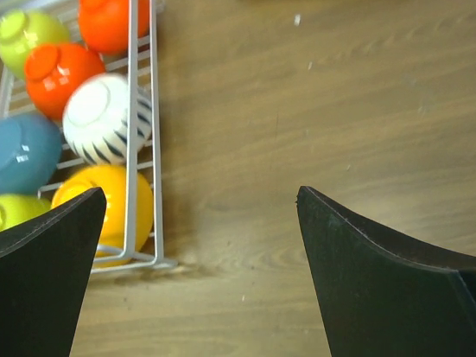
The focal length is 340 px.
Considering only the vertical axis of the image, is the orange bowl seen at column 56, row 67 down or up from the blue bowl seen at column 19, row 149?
up
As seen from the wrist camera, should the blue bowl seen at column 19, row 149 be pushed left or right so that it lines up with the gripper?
right
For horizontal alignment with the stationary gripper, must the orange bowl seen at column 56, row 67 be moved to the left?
no
